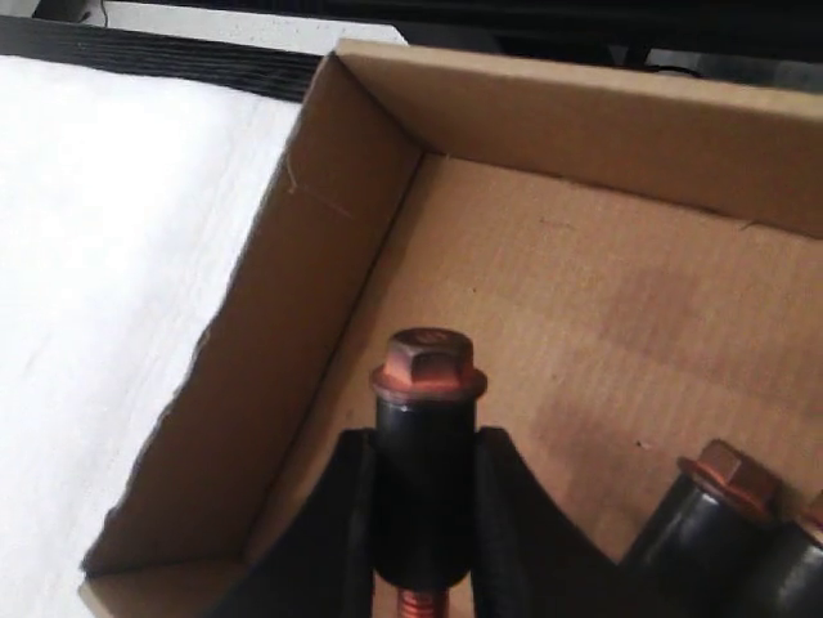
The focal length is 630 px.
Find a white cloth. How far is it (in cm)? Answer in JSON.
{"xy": [135, 179], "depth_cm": 27.8}
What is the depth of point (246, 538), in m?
0.192
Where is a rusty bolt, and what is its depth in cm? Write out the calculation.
Pixel: (430, 361)
Edge pixels: (381, 365), (473, 365)
Size in the image = 473 − 381 = 92 px
True size ≈ 1.6 cm
Distance from the camera = focal length × true size ÷ size in the image = 630 × 1.6 ÷ 92 = 11.0 cm
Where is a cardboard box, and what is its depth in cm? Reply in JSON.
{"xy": [615, 225], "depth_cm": 16.4}
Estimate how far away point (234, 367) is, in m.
0.169
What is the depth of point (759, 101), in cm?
10.2
